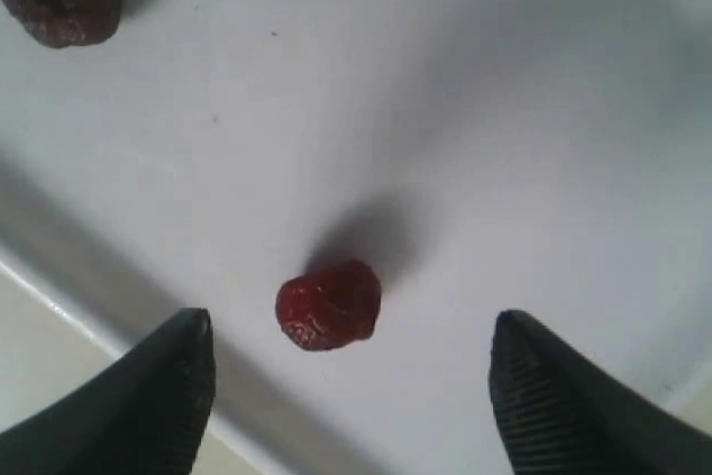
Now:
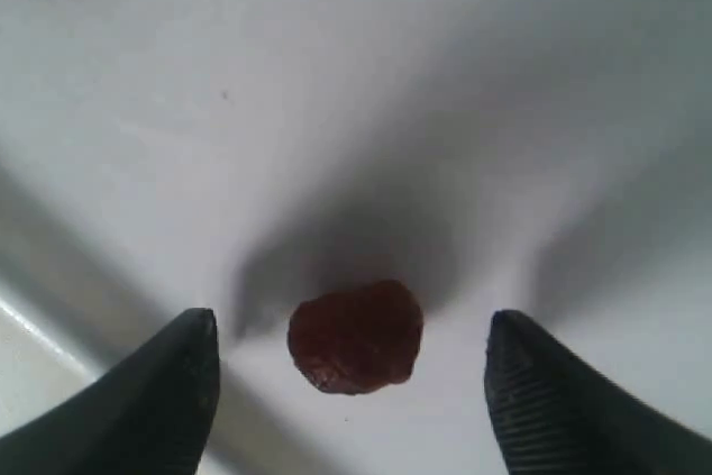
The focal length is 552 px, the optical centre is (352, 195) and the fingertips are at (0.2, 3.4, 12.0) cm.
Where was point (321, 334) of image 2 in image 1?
[302, 304]
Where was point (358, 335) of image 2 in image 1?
[330, 301]
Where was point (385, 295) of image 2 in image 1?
[352, 272]
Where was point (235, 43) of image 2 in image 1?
[221, 79]
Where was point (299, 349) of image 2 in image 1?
[284, 317]
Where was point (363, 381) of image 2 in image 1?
[336, 338]
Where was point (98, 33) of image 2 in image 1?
[113, 78]
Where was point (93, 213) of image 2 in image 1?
[112, 219]
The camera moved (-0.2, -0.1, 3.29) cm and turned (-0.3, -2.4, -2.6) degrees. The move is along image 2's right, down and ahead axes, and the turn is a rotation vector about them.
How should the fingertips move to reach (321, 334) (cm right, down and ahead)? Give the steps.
In image 1: (302, 304)
Lens distortion: small
Without the rotation = (302, 304) rotated by (0.3, 2.4, 2.6) degrees = (320, 299)
Shift in y = 299 - 334 = -35 px
Pixels from centre = 299 - 195 = 104 px
Depth = (focal length · move down - pixels from centre · move ahead) / shift = (552 · (-0.1) - 104 · 3.29) / (-35) = (-55.2 - 342.16) / (-35) = -397.36 / (-35) = 11.4 cm
Right of the camera = (x - centre x) · depth / focal length = (321 - 352) · 11.4 / 552 = -0.6 cm
Down from the camera = (y - centre y) · depth / focal length = (334 - 195) · 11.4 / 552 = 2.9 cm
Offset = (right, down, depth) - fingertips = (-0.6, 2.9, 11.4) - (0.2, 3.4, 12.0) = (-0.8, -0.5, -0.6) cm
Is that point where the fingertips would close? yes
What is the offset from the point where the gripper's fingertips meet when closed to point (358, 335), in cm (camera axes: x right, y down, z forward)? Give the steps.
In image 1: (330, 301)
Lens distortion: small
Without the rotation = (330, 301) rotated by (0.3, 2.4, 2.6) degrees = (348, 297)
Shift in y = 297 - 335 = -38 px
Pixels from centre = 297 - 195 = 102 px
Depth = (focal length · move down - pixels from centre · move ahead) / shift = (552 · (-0.1) - 102 · 3.29) / (-38) = (-55.2 - 335.58) / (-38) = -390.78 / (-38) = 10.3 cm
Right of the camera = (x - centre x) · depth / focal length = (358 - 352) · 10.3 / 552 = 0.1 cm
Down from the camera = (y - centre y) · depth / focal length = (335 - 195) · 10.3 / 552 = 2.6 cm
Offset = (right, down, depth) - fingertips = (0.1, 2.6, 10.3) - (0.2, 3.4, 12.0) = (-0.1, -0.8, -1.7) cm
Is that point where the fingertips would close? maybe
